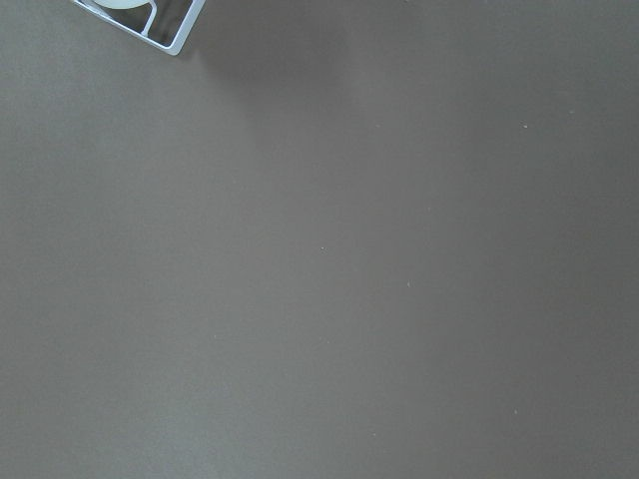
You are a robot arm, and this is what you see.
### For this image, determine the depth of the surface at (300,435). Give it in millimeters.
373 mm

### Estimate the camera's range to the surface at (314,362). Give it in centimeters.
37.0 cm

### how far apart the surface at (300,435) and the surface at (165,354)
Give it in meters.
0.127 m

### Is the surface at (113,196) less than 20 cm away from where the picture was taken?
No

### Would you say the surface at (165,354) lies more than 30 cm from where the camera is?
Yes

